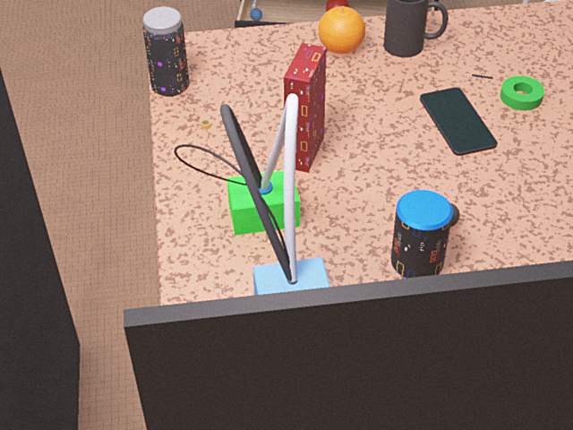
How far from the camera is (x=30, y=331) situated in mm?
1715

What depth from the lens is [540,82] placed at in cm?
152.9

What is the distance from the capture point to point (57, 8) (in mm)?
3344

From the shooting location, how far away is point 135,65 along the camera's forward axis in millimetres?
3102

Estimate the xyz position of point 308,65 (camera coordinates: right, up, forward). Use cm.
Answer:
(3.1, 21.2, 130.8)

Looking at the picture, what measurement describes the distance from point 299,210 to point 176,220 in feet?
0.601

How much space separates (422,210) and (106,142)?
180.2 centimetres

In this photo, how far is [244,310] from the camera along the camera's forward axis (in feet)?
2.751

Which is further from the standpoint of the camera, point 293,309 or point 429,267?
point 429,267

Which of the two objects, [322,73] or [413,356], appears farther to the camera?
[322,73]

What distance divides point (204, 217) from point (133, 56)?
1.912 m

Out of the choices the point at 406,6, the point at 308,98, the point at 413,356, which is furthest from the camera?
the point at 406,6

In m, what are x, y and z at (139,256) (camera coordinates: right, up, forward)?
(-0.402, -0.114, 2.507)

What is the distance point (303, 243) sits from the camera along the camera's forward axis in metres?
1.310

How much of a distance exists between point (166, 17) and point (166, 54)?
5.8 centimetres

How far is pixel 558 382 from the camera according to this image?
995mm

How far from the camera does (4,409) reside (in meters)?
1.445
